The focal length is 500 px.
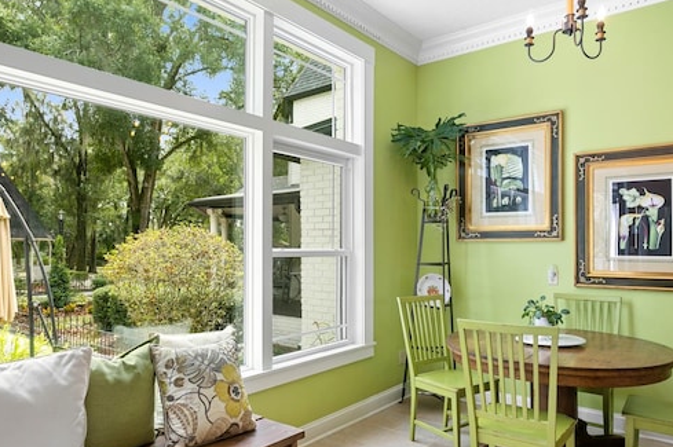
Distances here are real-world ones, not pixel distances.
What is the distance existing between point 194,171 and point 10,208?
3.12ft

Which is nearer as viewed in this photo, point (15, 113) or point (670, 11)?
point (15, 113)

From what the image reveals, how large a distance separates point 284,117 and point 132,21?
1.08 m

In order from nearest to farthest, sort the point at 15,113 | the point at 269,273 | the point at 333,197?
the point at 15,113
the point at 269,273
the point at 333,197

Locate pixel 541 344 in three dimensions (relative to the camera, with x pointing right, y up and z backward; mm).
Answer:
(1108, -656, -2695)

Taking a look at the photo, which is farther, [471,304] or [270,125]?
[471,304]

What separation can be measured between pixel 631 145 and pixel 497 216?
3.39 feet

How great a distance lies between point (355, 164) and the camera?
3902 mm

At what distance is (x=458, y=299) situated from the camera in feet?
13.9

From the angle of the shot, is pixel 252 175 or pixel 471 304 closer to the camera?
pixel 252 175

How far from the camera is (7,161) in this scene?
6.95ft

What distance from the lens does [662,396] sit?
3.34 m

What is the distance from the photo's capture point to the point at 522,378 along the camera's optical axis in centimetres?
217

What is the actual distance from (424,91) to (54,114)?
3.12 m

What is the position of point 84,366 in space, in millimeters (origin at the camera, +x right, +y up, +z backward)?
(-939, -534, -1847)

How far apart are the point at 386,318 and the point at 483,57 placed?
228 centimetres

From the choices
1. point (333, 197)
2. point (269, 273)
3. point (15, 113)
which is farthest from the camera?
point (333, 197)

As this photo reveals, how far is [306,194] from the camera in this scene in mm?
3549

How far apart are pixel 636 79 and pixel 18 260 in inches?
152

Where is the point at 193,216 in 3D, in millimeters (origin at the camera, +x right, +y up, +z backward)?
(-805, 37, -2830)

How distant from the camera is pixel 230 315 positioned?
302cm

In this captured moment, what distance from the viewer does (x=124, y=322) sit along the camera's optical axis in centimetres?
252

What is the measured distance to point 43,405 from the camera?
1.70 meters
